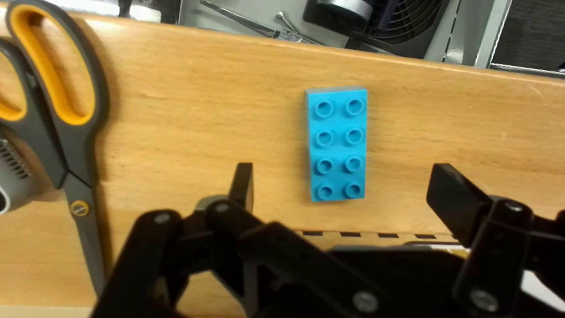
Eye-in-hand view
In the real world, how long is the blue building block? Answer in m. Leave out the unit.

0.076

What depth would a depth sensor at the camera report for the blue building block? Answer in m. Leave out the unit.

0.208

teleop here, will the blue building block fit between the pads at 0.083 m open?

Yes.

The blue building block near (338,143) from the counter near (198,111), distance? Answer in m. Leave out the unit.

0.095

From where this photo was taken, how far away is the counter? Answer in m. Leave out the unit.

0.217

